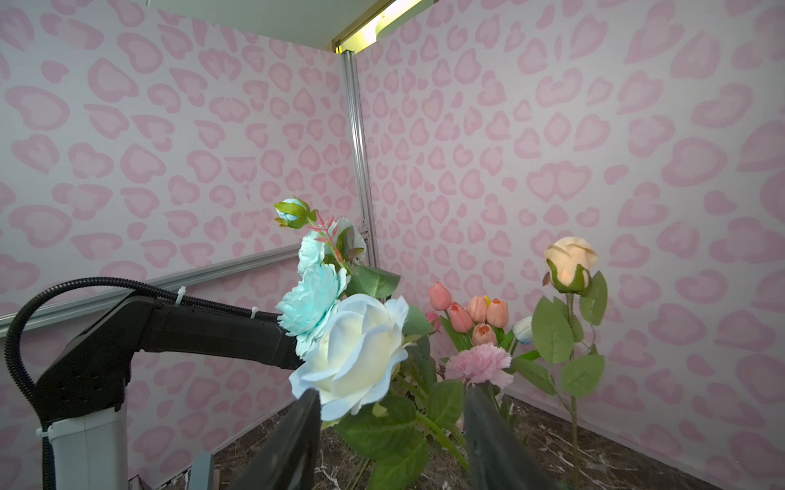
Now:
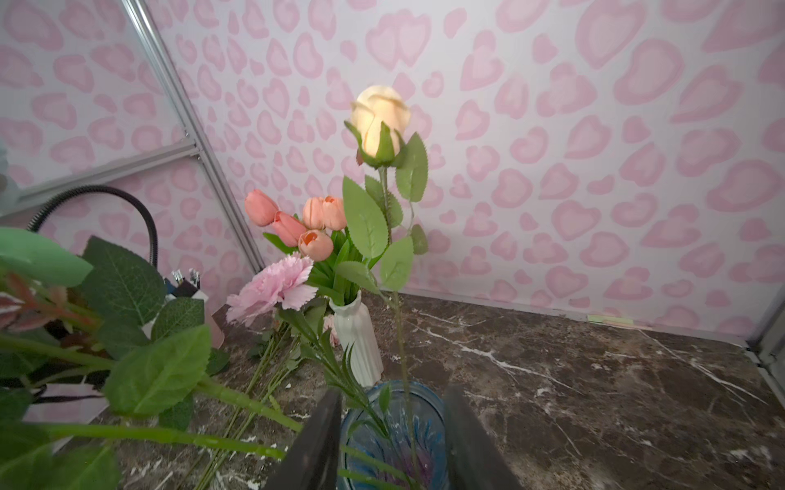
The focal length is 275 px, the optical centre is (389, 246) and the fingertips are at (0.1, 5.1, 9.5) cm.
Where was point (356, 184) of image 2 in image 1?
[550, 302]
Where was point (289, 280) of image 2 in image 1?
[496, 363]
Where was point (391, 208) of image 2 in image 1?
[574, 326]
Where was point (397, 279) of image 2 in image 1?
[579, 388]
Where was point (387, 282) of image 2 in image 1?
[568, 387]
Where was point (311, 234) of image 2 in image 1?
[484, 327]
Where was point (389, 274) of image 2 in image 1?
[571, 381]
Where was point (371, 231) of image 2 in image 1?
[555, 341]
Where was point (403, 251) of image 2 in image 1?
[592, 365]
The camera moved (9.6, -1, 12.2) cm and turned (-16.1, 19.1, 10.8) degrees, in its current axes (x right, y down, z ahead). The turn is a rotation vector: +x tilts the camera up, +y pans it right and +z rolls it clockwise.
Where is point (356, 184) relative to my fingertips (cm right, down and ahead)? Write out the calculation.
Same point in image 1: (550, 302)
Lens distortion: small
Corrected for the turn = (550, 302) rotated by (16.1, -19.1, -10.8) degrees = (443, 202)
Disparity in x = 443 − 356 = 87 px
Pixels from centre = 443 − 389 = 54 px
Depth = (focal length × move right − pixels from centre × move ahead) / disparity = (275 × 9.6 − 54 × 12.2) / 87 = (2640 − 658.8) / 87 = 1981.2 / 87 = 22.8 cm
Right of the camera ≈ -2.7 cm
Down from the camera ≈ -4.8 cm
From the fingertips = (right, down, depth) − fingertips = (-2.7, -4.8, 22.8) − (0.1, 5.1, 9.5) = (-2.8, -9.9, 13.3) cm
Is that point where the fingertips would close? no
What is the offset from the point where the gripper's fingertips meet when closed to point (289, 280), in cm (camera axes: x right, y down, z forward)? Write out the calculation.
Same point in image 1: (496, 363)
Lens distortion: small
Corrected for the turn = (496, 363) rotated by (16.1, -19.1, -10.8) degrees = (406, 264)
Disparity in x = 406 − 289 = 117 px
Pixels from centre = 406 − 389 = 17 px
Depth = (focal length × move right − pixels from centre × move ahead) / disparity = (275 × 9.6 − 17 × 12.2) / 117 = (2640 − 207.4) / 117 = 2432.6 / 117 = 20.8 cm
Right of the camera = (x − centre x) × depth / focal length = (289 − 389) × 20.8 / 275 = -7.6 cm
Down from the camera = (y − centre y) × depth / focal length = (280 − 246) × 20.8 / 275 = 2.6 cm
From the fingertips = (right, down, depth) − fingertips = (-7.6, 2.6, 20.8) − (0.1, 5.1, 9.5) = (-7.7, -2.5, 11.3) cm
Is that point where the fingertips would close? no
